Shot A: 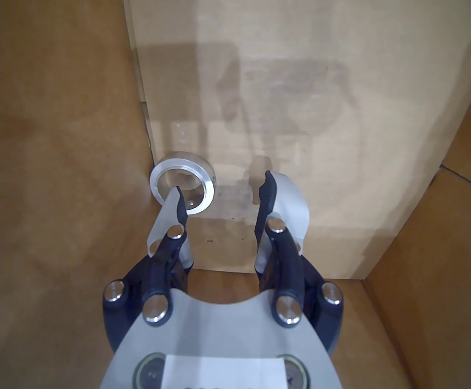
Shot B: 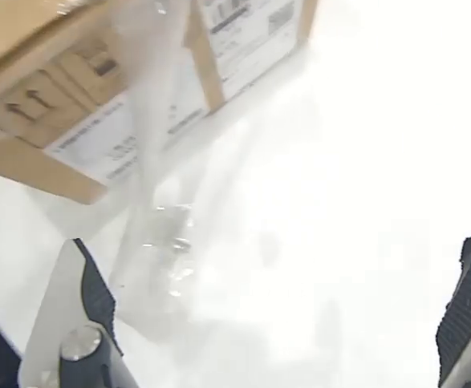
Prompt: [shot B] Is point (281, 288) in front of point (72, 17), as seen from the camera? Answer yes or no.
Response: no

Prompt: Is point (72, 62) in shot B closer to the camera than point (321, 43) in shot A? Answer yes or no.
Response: no

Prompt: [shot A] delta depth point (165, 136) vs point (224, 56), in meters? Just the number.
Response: 0.028

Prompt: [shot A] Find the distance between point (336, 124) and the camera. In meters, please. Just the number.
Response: 0.110

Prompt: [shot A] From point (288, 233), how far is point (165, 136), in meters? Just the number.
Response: 0.102

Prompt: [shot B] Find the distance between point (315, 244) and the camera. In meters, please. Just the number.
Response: 0.306

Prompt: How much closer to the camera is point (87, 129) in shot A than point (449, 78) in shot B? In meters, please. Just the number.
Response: 0.249

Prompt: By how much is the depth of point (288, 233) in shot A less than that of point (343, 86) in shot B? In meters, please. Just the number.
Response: 0.248

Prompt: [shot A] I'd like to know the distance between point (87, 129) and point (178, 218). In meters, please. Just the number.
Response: 0.059

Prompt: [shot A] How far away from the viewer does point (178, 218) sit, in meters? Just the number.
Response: 0.097

